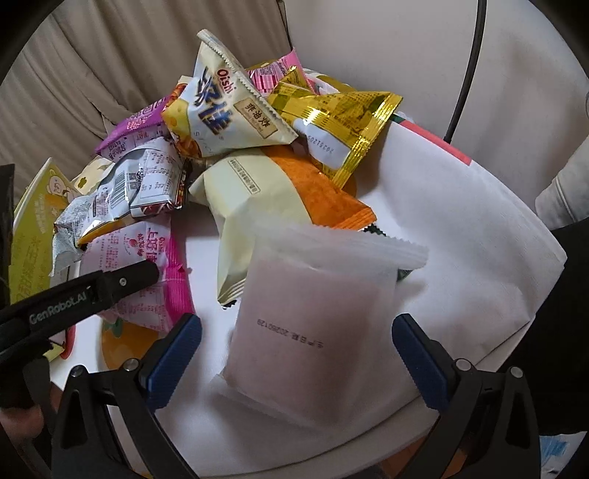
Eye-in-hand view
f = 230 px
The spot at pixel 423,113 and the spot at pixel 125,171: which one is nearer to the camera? The spot at pixel 125,171.
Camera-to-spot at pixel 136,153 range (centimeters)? ~14.7 cm.
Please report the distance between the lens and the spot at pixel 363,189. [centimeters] ~15.6 cm.
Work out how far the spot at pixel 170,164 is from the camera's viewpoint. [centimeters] ~14.8 cm.
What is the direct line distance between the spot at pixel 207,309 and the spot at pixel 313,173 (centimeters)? ~11.3 cm.
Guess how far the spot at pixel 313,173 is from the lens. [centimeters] ~13.1 cm.
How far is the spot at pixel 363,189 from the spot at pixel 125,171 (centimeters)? ~19.7 cm.
